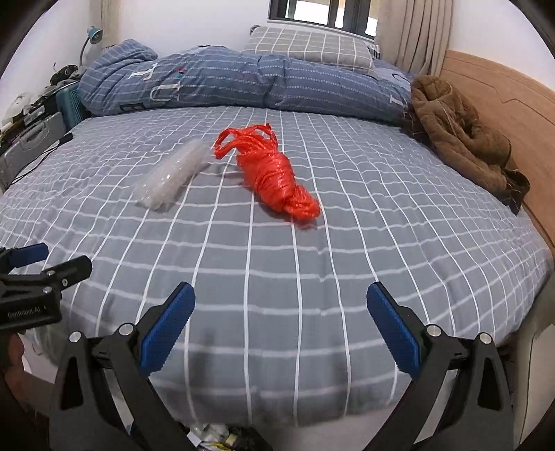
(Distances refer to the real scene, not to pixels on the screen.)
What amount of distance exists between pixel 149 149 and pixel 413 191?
0.575 metres

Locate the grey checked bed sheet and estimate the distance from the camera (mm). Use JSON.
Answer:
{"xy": [382, 226], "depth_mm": 283}

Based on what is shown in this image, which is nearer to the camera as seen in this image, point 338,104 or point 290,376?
point 290,376

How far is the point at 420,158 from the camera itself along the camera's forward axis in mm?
540

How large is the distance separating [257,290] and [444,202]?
1.334 ft

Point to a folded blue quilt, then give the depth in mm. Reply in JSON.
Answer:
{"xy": [225, 80], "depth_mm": 620}

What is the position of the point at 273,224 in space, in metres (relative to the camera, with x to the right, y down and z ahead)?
(-0.010, -0.002, 0.257)

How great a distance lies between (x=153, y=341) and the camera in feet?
0.205

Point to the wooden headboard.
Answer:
(503,104)

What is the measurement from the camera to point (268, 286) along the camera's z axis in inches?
7.48

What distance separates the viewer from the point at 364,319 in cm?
18.2

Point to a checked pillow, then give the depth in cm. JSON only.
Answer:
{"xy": [312, 45], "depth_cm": 70.8}

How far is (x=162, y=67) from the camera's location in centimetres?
58.3

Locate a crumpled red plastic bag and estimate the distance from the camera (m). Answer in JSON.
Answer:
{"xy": [272, 173], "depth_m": 0.252}

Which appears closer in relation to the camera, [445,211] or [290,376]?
[290,376]

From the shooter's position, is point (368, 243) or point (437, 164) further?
point (437, 164)

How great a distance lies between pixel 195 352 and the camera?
137 millimetres

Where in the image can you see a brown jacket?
(458, 128)

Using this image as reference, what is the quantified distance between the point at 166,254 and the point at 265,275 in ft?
0.358

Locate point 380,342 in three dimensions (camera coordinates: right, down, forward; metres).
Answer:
(0.092, 0.110, 0.165)

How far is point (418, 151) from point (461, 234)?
451mm

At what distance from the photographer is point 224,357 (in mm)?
140

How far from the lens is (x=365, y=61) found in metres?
0.663
